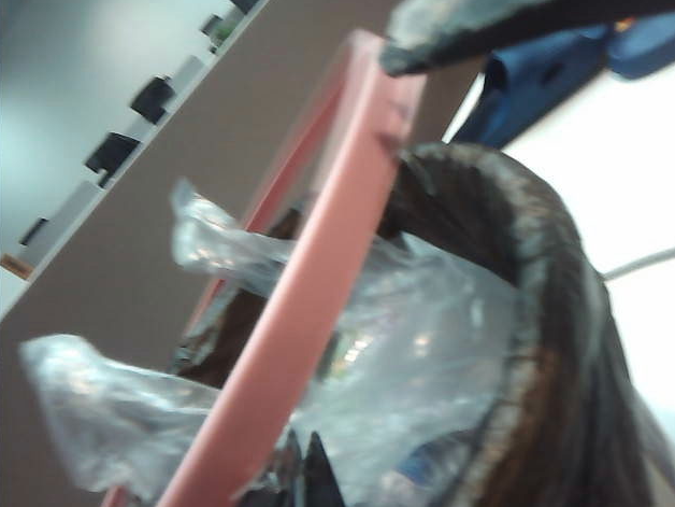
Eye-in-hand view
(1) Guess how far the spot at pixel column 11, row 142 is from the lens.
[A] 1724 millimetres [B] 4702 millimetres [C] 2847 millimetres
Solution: B
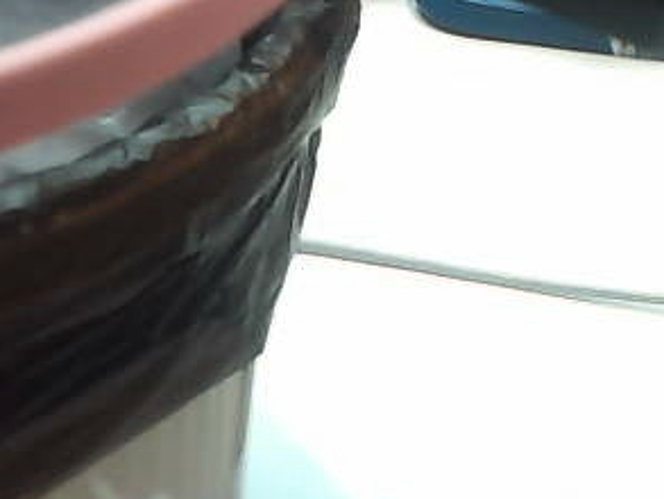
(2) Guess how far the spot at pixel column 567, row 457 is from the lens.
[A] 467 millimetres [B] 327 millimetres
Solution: A
